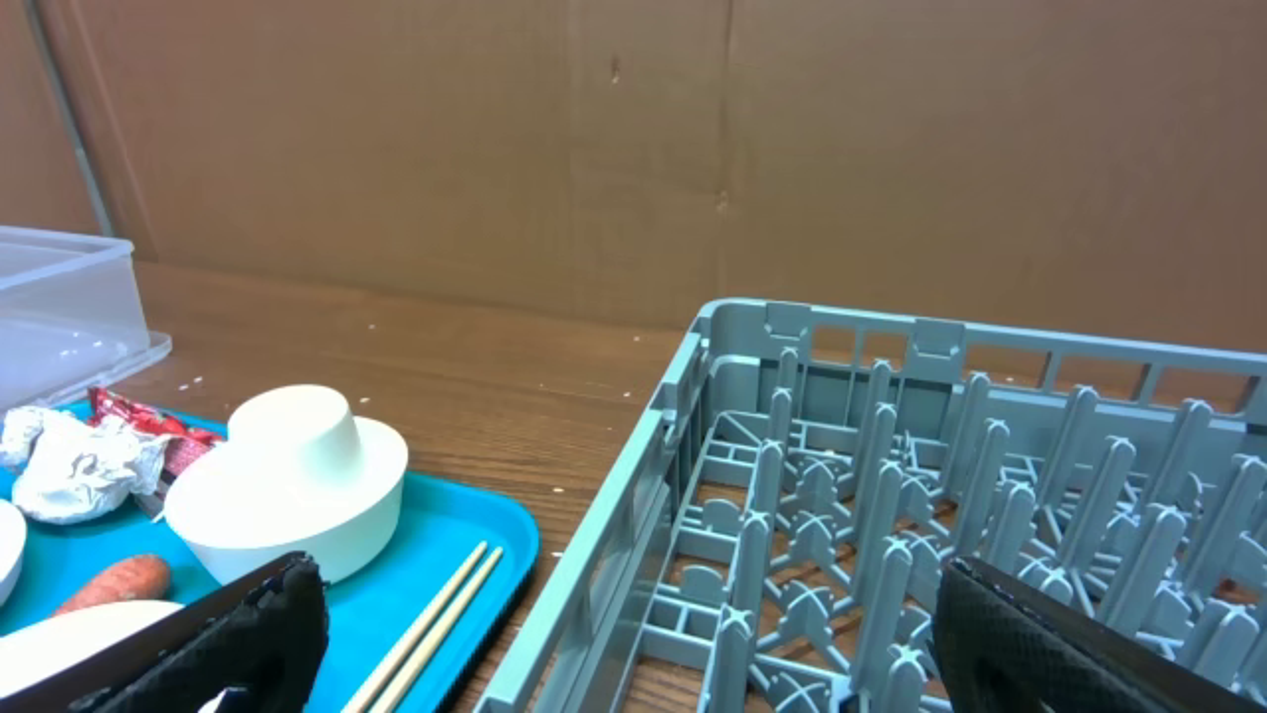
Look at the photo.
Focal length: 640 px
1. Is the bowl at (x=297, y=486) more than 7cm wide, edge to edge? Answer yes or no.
Yes.
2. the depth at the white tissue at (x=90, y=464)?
36.9cm.
